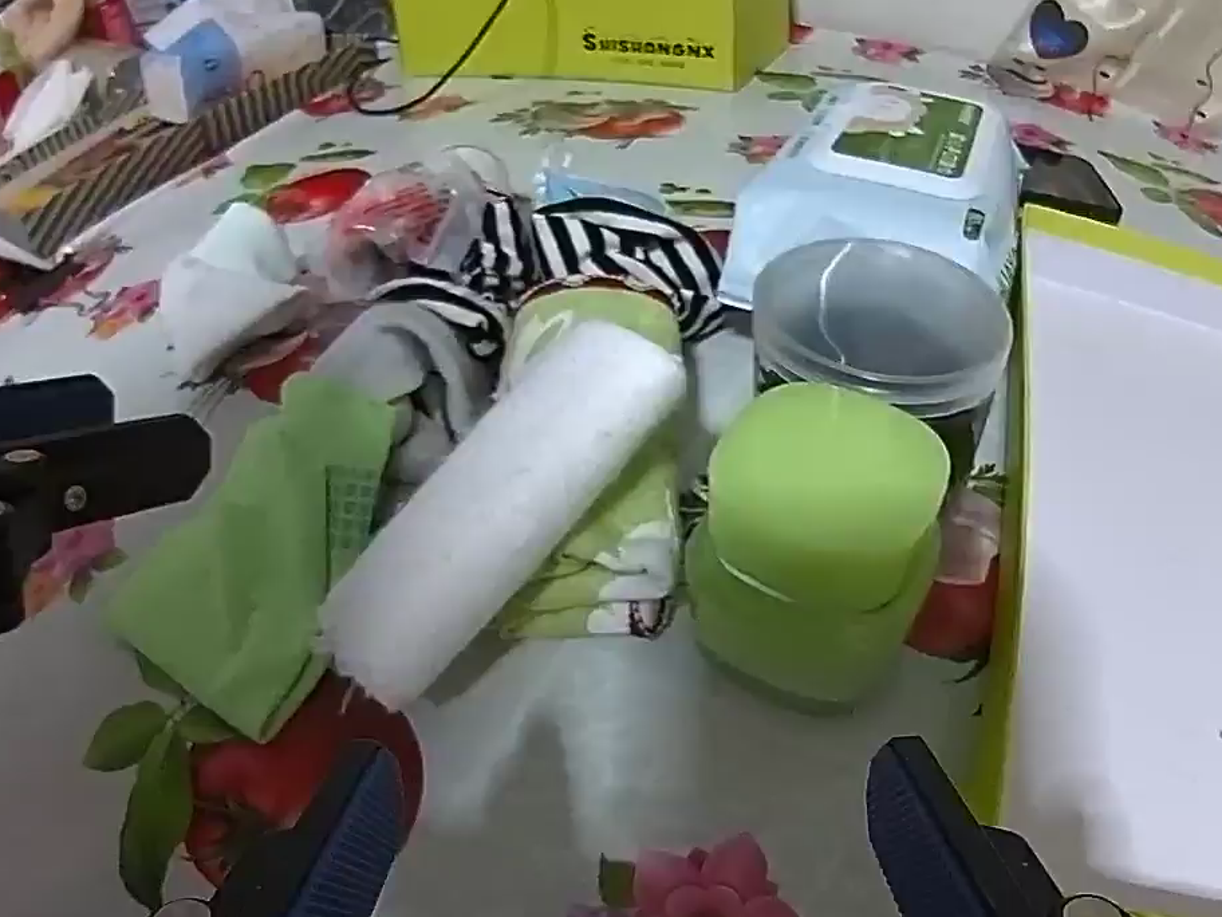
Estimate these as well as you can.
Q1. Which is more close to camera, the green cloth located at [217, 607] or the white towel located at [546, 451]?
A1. the white towel

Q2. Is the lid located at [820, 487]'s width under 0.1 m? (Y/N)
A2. Y

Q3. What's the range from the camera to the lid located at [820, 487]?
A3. 0.161 m

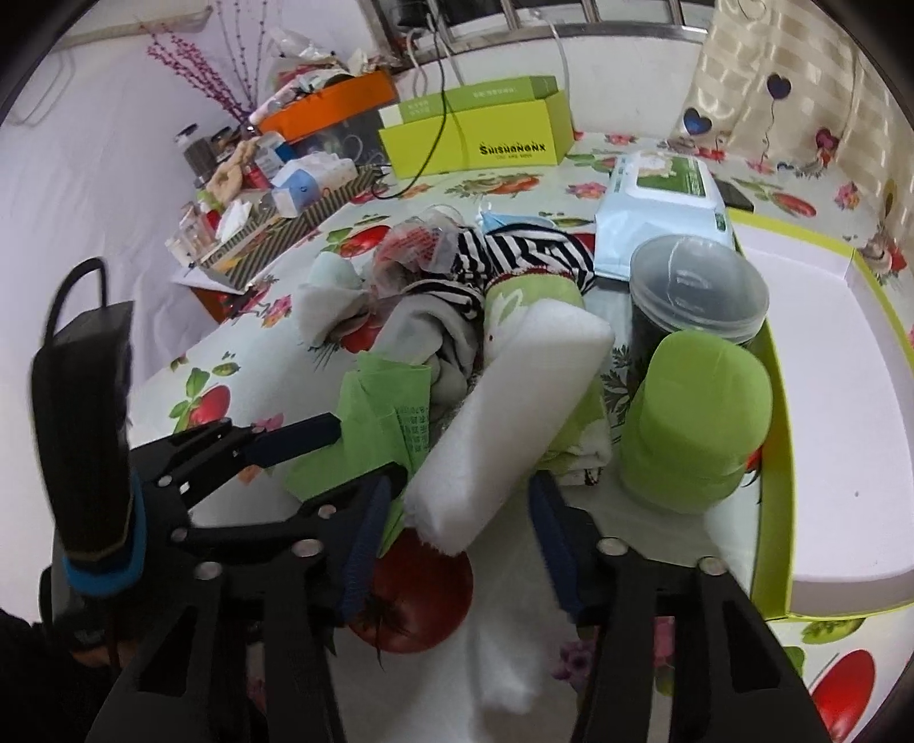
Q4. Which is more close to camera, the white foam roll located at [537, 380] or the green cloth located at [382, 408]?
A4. the white foam roll

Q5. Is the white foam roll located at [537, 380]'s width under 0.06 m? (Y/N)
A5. Y

